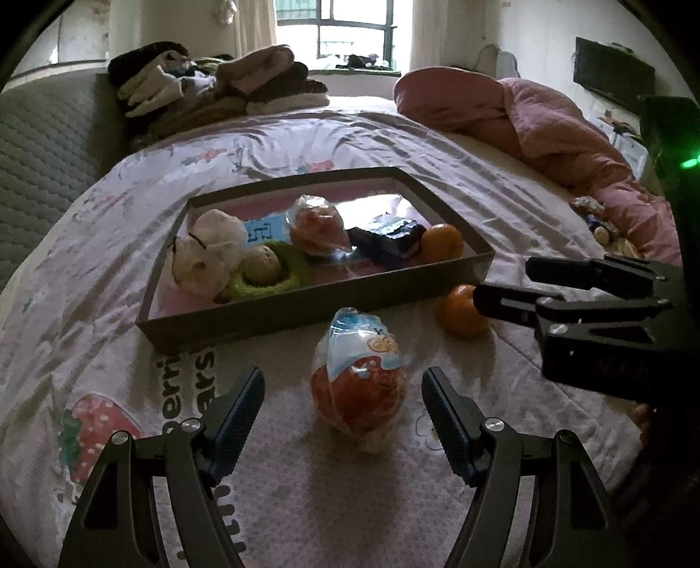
Checking: how far is the spot at (204, 291) from my camera right now? I need it in mm.
194

Assess if the spot at (423, 308) is at a larger distance from the camera than the spot at (486, 448).
yep

Based on this photo, what's the distance between the spot at (219, 433) and the spot at (204, 291)? I need it in mm.
152

What's the distance from my viewpoint to the spot at (246, 130)? I need it in mm.
618

Quick one: depth of the spot at (410, 164)? I need it in mm.
442

Please report the distance between the lens and the spot at (264, 200). I need it in mm.
334

Can you tell how far the spot at (219, 433) is from the camera? I need it in mm.
70

